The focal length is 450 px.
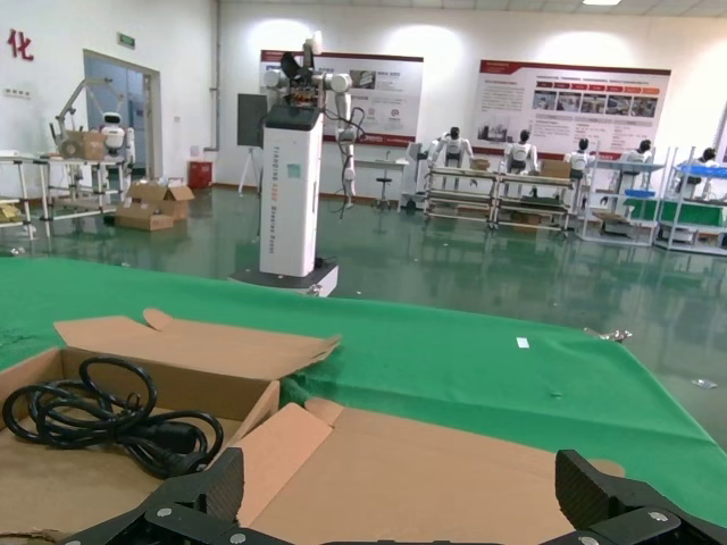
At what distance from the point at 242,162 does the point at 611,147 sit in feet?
17.752

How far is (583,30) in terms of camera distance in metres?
5.777

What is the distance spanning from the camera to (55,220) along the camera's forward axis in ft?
15.430

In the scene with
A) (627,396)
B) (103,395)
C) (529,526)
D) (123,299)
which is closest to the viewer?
(529,526)

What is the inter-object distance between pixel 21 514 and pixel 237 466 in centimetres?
30.5

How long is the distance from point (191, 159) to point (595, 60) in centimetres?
589.1

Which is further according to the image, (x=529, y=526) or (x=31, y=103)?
(x=31, y=103)

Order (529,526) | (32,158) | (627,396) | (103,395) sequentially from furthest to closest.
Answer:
(32,158) → (627,396) → (103,395) → (529,526)

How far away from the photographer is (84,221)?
477.7 centimetres

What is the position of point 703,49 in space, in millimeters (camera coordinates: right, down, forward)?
(4276, -2861, 5576)

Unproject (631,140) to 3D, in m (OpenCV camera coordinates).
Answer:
(3.574, -1.821, 5.945)

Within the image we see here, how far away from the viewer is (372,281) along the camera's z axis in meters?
3.606

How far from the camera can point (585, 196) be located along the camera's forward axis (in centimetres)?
569.6

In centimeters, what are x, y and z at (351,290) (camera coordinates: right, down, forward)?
(-10.8, 11.2, 335.5)

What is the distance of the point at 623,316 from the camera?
3.184m

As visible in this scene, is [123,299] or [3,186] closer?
[123,299]

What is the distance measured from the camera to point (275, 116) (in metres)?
2.481

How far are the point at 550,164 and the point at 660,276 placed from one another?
2.181 metres

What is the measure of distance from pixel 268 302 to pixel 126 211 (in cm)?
467.8

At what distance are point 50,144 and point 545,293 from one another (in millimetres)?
5402

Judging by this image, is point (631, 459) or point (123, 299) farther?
point (123, 299)

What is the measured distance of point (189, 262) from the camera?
3761 millimetres

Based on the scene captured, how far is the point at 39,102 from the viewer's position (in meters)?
4.746
